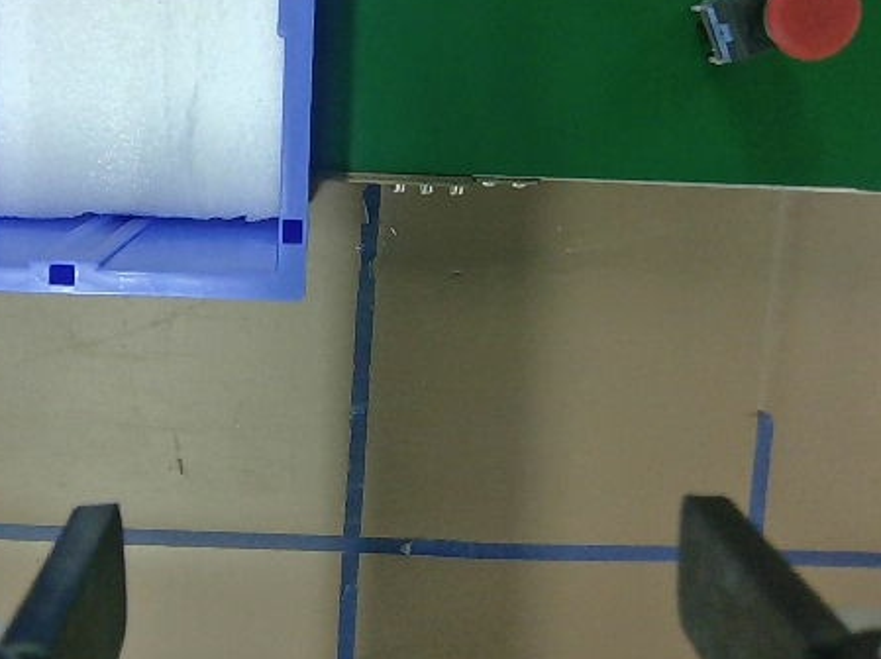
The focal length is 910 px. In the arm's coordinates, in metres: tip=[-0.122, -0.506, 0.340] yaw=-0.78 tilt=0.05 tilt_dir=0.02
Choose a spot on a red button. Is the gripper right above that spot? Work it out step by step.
Red button: pixel (813, 16)
Where the gripper would land: (330, 246)
Gap right in the picture: about 0.204 m
Gap up in the picture: about 0.111 m
Picture right, in the arm's axes = (cos(yaw), sin(yaw)) = (cos(-0.78), sin(-0.78)) = (0.711, -0.703)
Picture up, in the arm's axes = (-sin(yaw), cos(yaw)) = (0.703, 0.711)
Move = gap right * picture right + gap up * picture up = 0.204 * (0.711, -0.703) + 0.111 * (0.703, 0.711) = (0.223, -0.064) m
Target = tip + move = (-0.122, -0.506) + (0.223, -0.064) = (0.101, -0.570) m
Length of the move = sqrt(0.223^2 + (-0.064)^2) = 0.232 m
Lined up (within 0.02 m)? 0.232 >= 0.02, so no
